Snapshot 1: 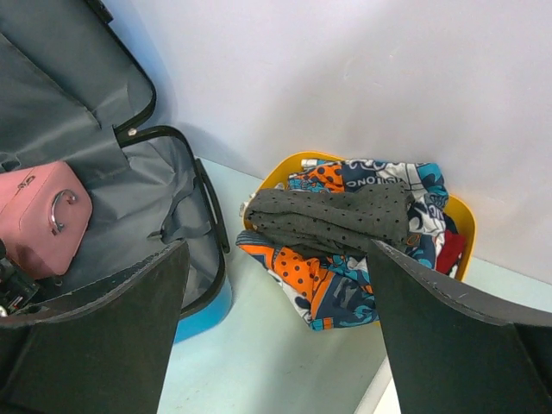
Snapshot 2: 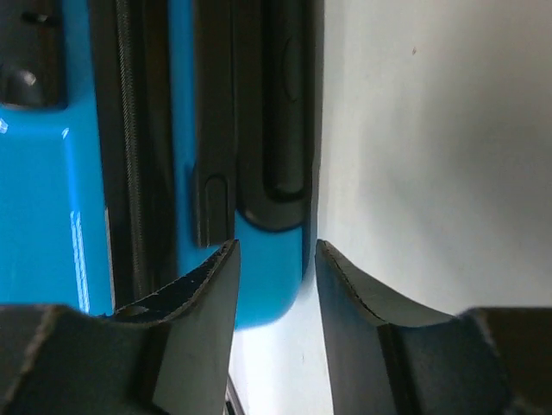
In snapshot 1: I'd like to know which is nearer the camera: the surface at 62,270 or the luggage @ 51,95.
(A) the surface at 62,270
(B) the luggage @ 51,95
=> A
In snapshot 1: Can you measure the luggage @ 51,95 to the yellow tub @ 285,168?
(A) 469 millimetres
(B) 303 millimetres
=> A
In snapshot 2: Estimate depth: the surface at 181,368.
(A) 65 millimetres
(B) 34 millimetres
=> A
